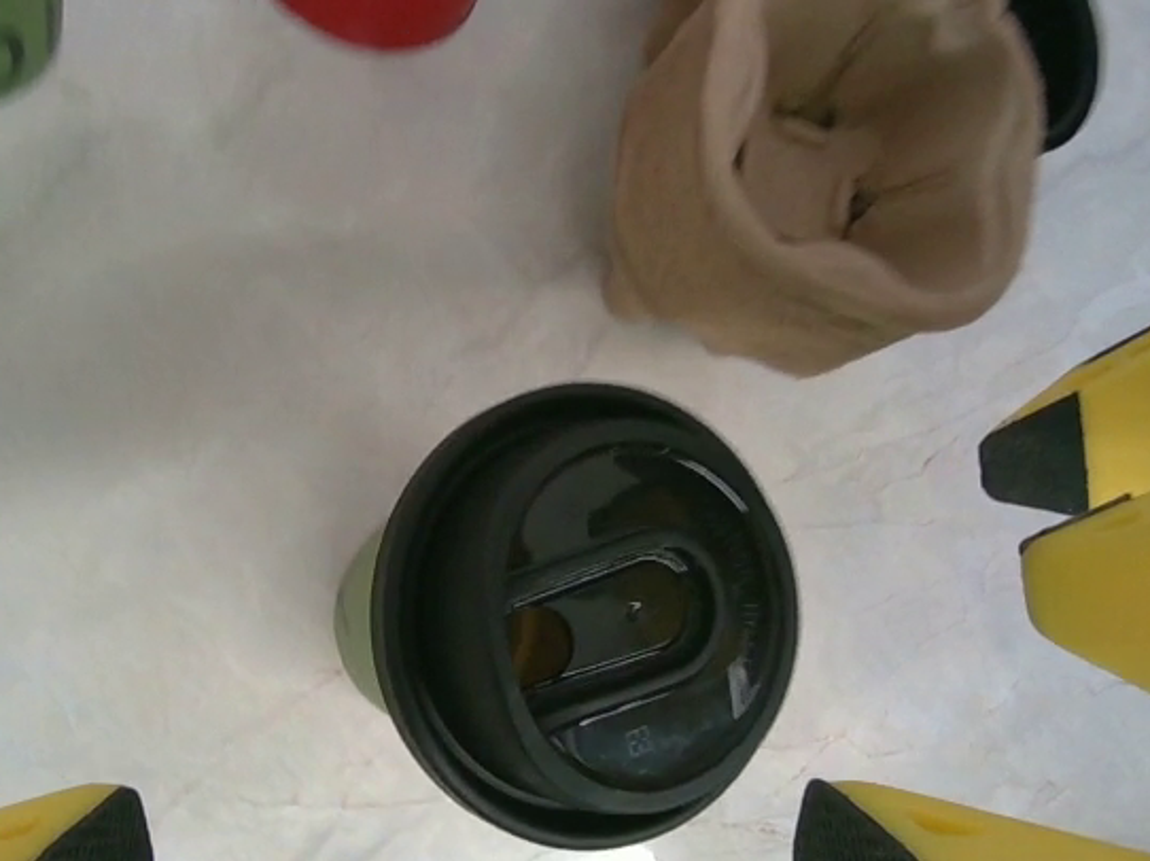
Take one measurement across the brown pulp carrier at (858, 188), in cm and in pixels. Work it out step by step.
Physical size ≈ 12.0 cm
Edge pixels: (614, 188), (1034, 188)
Size in pixels = 1034 - 614 = 420 px
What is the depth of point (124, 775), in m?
0.230
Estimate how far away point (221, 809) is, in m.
0.238
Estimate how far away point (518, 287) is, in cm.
29.6
